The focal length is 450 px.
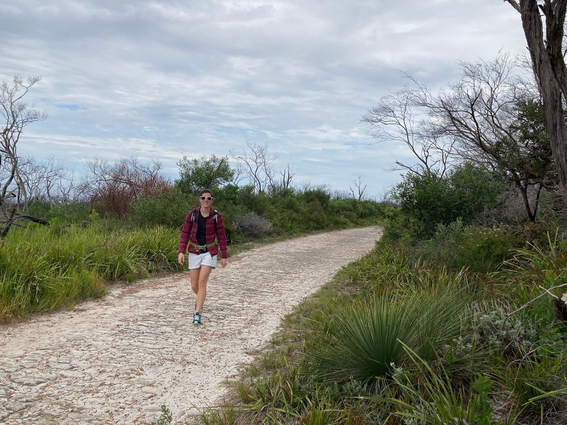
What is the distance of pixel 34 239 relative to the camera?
8.87m

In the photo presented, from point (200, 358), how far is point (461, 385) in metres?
2.83

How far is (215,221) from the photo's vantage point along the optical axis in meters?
6.61

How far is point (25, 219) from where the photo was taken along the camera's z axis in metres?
11.2

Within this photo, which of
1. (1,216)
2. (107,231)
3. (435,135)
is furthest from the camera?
(435,135)

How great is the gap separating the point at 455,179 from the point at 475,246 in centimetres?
328

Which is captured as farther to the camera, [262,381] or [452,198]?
[452,198]

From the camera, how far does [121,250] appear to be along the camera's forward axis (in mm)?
9305

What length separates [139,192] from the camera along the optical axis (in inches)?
630

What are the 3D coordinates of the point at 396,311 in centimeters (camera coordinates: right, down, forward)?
(104, 91, 413)

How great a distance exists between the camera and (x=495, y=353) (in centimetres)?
374

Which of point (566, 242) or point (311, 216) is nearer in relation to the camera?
point (566, 242)

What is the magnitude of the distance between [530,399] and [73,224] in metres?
11.2

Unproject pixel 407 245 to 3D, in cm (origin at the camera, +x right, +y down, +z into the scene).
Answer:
(288, 77, 1043)

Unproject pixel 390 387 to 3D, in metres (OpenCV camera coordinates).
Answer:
(0.84, 1.37, 3.53)

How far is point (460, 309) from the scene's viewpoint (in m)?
4.50

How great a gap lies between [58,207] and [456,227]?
12.4 metres

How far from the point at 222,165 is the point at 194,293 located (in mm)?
8953

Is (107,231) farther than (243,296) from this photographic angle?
Yes

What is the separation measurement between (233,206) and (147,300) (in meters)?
8.39

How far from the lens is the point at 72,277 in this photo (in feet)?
24.1

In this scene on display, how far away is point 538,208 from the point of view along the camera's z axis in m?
9.65

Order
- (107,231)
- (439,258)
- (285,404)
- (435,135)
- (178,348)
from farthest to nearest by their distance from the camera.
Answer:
(435,135), (107,231), (439,258), (178,348), (285,404)
